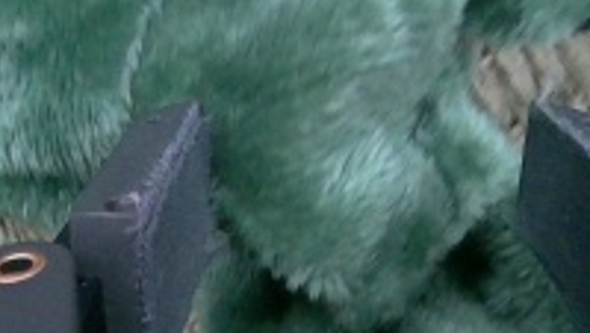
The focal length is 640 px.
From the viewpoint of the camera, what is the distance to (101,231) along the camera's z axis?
68 mm

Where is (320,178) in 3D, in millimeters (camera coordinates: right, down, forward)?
(4, 2, 93)

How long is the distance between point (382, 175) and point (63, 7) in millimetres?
59

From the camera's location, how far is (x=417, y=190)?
0.098 meters

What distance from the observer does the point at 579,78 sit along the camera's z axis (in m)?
0.168

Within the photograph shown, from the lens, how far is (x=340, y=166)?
0.307 ft

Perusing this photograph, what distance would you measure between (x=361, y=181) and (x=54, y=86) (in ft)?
0.163

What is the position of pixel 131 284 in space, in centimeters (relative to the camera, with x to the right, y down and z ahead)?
(-1.7, 1.2, 6.9)

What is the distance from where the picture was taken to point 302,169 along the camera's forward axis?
93 millimetres

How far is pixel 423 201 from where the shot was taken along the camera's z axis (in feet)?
0.324

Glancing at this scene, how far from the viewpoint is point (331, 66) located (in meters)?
0.096

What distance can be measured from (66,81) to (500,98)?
4.40 inches

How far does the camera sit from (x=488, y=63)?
16.8 centimetres

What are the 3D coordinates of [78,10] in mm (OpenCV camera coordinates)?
(-34, -25, 101)

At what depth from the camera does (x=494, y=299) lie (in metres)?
0.115
